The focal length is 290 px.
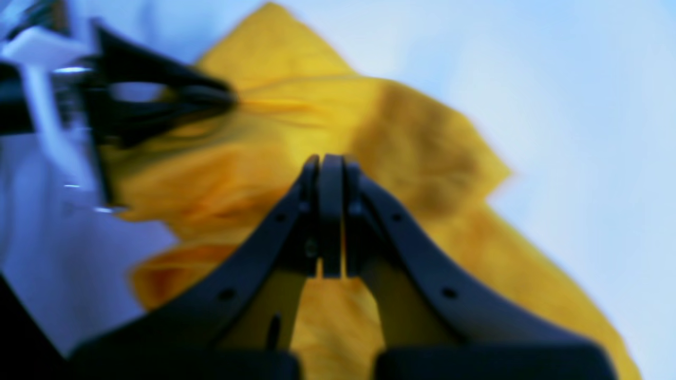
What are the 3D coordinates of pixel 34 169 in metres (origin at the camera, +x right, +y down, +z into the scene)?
(-0.294, -0.021, 0.275)

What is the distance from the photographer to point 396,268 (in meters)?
0.072

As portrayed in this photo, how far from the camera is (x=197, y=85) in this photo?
203mm

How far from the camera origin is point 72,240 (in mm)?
261

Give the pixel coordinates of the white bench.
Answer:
[581,106]

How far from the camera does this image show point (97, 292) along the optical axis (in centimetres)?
25.3

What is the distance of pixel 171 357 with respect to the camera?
0.039 m

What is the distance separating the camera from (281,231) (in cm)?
7.9

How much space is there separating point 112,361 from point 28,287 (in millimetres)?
341

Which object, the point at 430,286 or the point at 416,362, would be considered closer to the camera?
the point at 416,362

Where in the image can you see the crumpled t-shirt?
(422, 159)

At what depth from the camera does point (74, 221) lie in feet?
0.865

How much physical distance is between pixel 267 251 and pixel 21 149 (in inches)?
14.37

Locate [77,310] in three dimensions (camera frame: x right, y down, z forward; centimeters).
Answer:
(-23.1, 10.6, 25.2)

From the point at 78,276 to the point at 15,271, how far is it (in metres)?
0.067

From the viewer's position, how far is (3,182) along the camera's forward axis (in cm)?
27.3

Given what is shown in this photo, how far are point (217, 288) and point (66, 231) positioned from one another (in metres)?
0.303

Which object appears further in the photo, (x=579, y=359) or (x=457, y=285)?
(x=457, y=285)

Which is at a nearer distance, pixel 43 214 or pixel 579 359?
pixel 579 359
